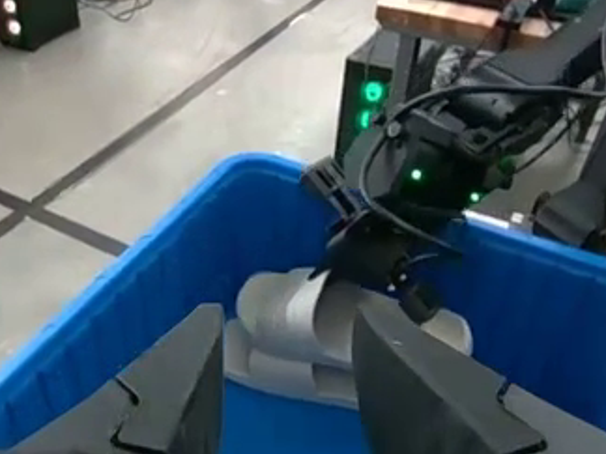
Q: I want the one farther from the camera, the spot at pixel x=455, y=361 or the slide at x=285, y=318.
A. the spot at pixel x=455, y=361
B. the slide at x=285, y=318
A: B
Q: distance the spot at pixel x=562, y=344 and the slide at x=285, y=318
A. 27.1cm
B. 18.3cm
A: A
Q: Work out how far the spot at pixel x=418, y=441 is from the camera's viewpoint.
A. 4.6cm
B. 7.9cm
A: B
Q: What depth does the camera see the spot at pixel x=466, y=103 at?
A. 91.6cm
B. 172.2cm
C. 48.8cm
D. 26.0cm
A: C
Q: Tell me the distance between the camera and the spot at pixel x=57, y=124.
A. 514.6cm
B. 263.9cm
A: B
